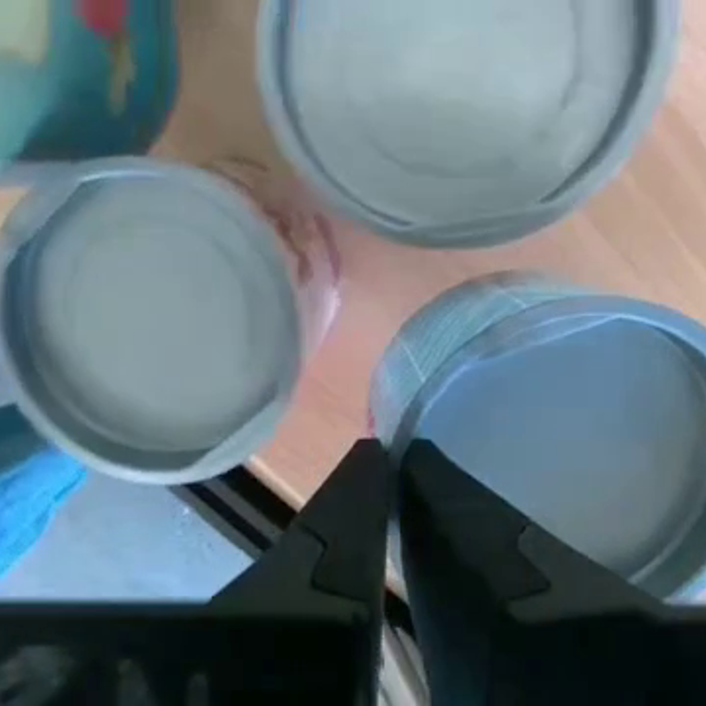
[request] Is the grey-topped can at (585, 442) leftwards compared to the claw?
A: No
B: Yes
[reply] A
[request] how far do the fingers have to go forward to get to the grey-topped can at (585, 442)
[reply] 0.3 inches
